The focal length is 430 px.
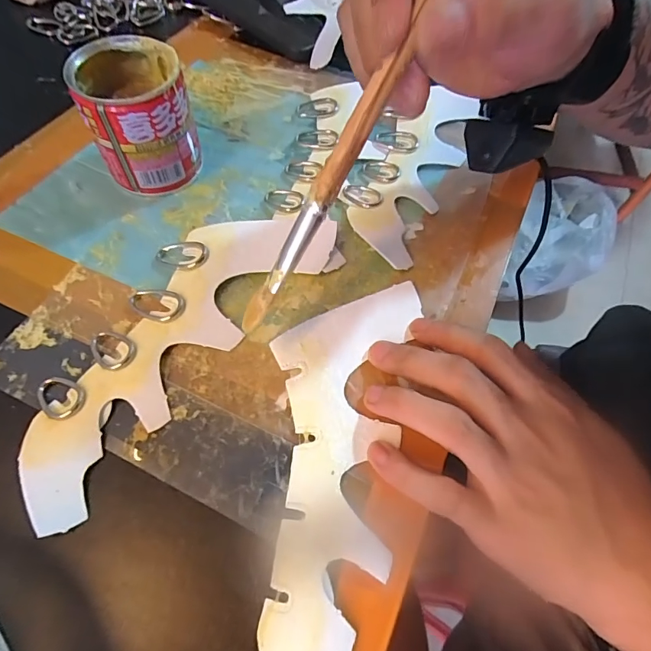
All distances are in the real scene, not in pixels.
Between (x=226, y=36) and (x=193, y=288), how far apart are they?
0.965 feet

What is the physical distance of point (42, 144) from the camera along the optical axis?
314 mm

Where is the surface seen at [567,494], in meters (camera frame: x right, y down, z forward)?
(0.108, 0.076, 0.190)

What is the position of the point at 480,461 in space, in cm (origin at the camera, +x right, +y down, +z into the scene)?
(7.0, 6.1, 19.2)

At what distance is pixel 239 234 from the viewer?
0.27 m

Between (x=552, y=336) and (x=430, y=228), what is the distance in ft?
3.87

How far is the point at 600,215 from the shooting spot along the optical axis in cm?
111.5

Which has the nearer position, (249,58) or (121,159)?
(121,159)

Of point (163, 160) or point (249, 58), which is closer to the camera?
point (163, 160)

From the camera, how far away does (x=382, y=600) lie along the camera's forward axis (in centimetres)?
18.6

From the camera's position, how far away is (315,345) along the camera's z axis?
0.24 metres

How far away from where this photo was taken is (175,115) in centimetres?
25.7

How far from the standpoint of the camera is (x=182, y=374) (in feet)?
0.76

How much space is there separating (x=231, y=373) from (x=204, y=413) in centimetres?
2.6

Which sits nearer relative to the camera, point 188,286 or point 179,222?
point 188,286

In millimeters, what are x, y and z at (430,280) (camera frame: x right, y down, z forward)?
(67, -29, 273)

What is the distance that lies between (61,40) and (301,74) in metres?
0.22

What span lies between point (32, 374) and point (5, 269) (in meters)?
0.08

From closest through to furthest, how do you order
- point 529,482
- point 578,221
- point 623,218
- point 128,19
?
point 529,482
point 128,19
point 578,221
point 623,218

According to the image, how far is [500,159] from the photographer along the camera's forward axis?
0.25 m

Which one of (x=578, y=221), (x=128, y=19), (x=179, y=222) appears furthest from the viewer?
(x=578, y=221)

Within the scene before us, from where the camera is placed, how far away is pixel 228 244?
0.869ft

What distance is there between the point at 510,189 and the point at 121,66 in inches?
10.97
